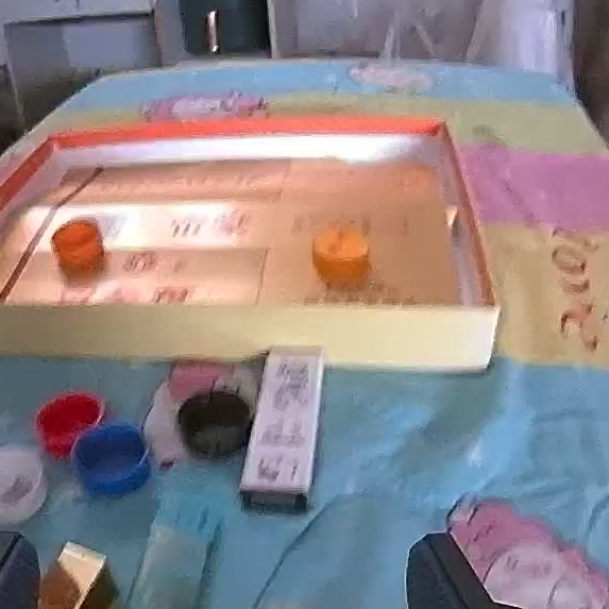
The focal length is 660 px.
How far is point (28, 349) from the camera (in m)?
0.32
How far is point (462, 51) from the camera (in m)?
1.54
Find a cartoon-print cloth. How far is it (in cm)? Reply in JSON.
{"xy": [559, 449], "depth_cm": 23.7}
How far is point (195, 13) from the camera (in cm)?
167.9
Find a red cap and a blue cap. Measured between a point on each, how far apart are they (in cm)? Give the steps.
Red cap: pixel (67, 420), depth ~ 27.4 cm
Blue cap: pixel (111, 457), depth ~ 25.7 cm
Gap in the image plane ~ 2.6 cm
Depth gap = 27.4 - 25.7 = 1.7 cm
Total distance = sqrt(gap in the image plane**2 + depth gap**2) = sqrt(2.6**2 + 1.7**2) = 3.1 cm
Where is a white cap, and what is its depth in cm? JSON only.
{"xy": [10, 480], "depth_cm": 25.0}
